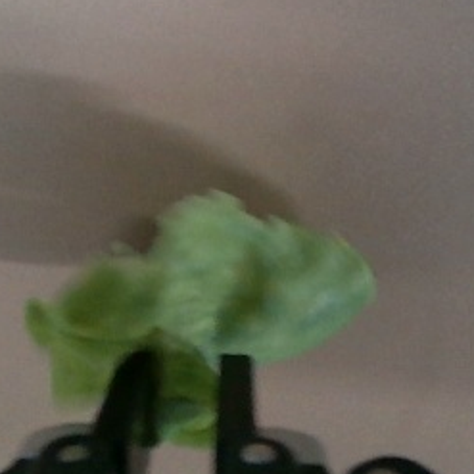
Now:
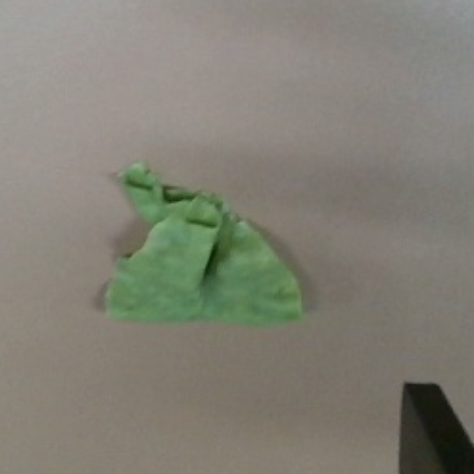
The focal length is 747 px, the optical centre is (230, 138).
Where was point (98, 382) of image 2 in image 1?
[19, 417]
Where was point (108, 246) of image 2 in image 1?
[14, 233]
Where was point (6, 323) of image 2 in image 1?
out of view
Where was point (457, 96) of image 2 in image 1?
out of view
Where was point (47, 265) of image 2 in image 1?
out of view
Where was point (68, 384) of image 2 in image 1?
out of view
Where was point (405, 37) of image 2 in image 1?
out of view
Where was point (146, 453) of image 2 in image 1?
out of view
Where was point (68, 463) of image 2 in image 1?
out of view
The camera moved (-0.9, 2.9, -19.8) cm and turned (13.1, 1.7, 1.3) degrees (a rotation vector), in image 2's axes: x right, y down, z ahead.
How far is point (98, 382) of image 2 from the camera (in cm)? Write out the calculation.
Same point in image 1: (19, 417)
Lens distortion: small
Without the rotation = (19, 417) rotated by (-13.1, -1.7, -1.3) degrees = (-24, 644)
Disparity in y = 644 - 382 = 262 px
Pixels from centre = 644 - 138 = 506 px
Depth = (focal length · move down - pixels from centre · move ahead) / disparity = (747 · 2.9 - 506 · (-19.8)) / 262 = (2166.3 - (-10018.8)) / 262 = 12185.1 / 262 = 46.5 cm
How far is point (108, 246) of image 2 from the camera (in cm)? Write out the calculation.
Same point in image 1: (14, 233)
Lens distortion: small
Without the rotation = (14, 233) rotated by (-13.1, -1.7, -1.3) degrees = (-20, 422)
Disparity in y = 422 - 246 = 176 px
Pixels from centre = 422 - 138 = 284 px
Depth = (focal length · move down - pixels from centre · move ahead) / disparity = (747 · 2.9 - 284 · (-19.8)) / 176 = (2166.3 - (-5623.2)) / 176 = 7789.5 / 176 = 44.3 cm
